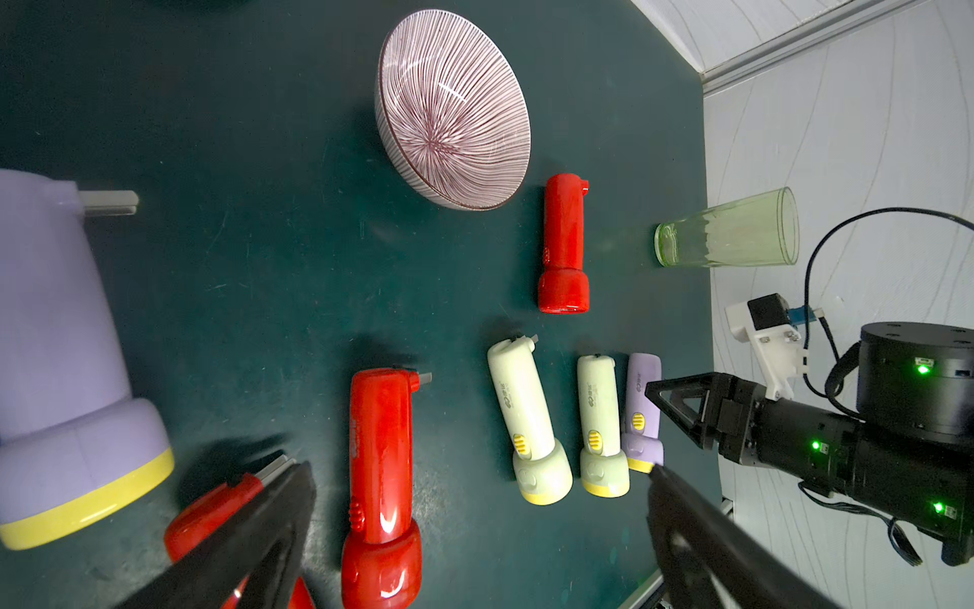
1. What's the fingertip-to-target distance if the target is the striped bowl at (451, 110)? Roughly is fine.
23cm
